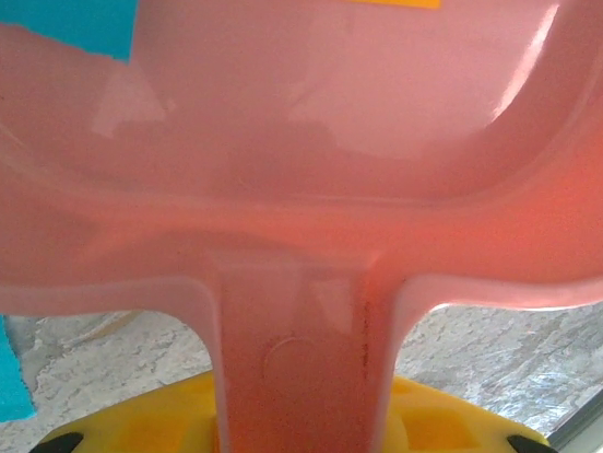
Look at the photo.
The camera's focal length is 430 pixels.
Between the point at (72, 169) and the point at (485, 356), the one lying at greater depth is the point at (485, 356).
For the point at (472, 359) versus the point at (312, 182), the deeper object is the point at (472, 359).
Going straight from the point at (333, 94) to the point at (72, 169) covers 5 centimeters.
When the point at (146, 383) and the point at (333, 94) are compared by camera distance, the farther is the point at (146, 383).
The camera sees the point at (45, 346) at a depth of 10 centimeters.
The estimated distance from the point at (312, 182) to the point at (472, 359) is 9 centimeters.
The estimated distance from the point at (146, 383) to the point at (45, 346) is 3 centimeters.
